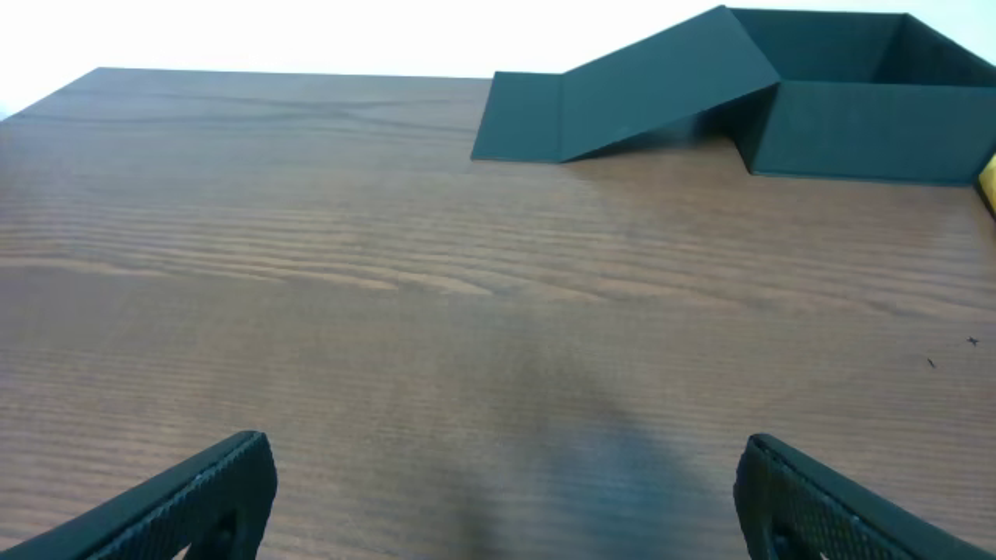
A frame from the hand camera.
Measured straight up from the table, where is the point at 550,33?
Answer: about 4.5 cm
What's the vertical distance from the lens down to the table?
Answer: about 23.2 cm
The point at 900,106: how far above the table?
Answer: about 6.5 cm
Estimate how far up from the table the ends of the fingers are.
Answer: about 14.2 cm
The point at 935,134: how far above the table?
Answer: about 4.5 cm
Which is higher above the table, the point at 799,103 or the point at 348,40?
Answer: the point at 799,103
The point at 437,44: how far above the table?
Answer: about 3.0 cm
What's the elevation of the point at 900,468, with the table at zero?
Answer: about 0.0 cm
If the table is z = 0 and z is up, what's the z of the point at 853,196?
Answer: about 0.0 cm
